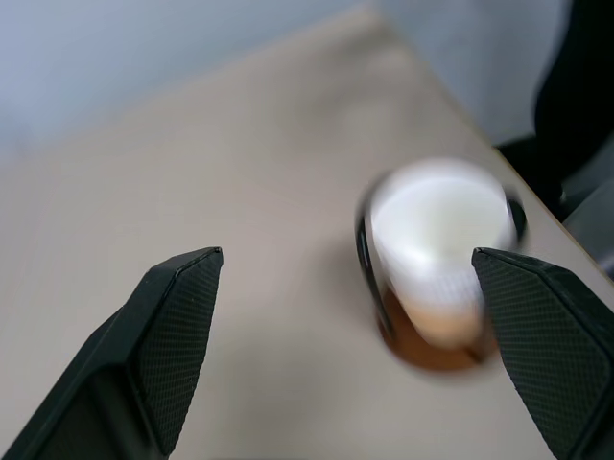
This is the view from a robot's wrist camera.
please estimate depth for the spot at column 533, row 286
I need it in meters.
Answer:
0.077
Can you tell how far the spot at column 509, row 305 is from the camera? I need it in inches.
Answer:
3.4
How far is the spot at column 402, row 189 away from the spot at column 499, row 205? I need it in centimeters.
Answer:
5.5
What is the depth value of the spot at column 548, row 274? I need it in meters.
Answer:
0.075
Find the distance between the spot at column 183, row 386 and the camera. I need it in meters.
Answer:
0.075
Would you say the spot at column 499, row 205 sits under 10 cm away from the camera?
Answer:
No
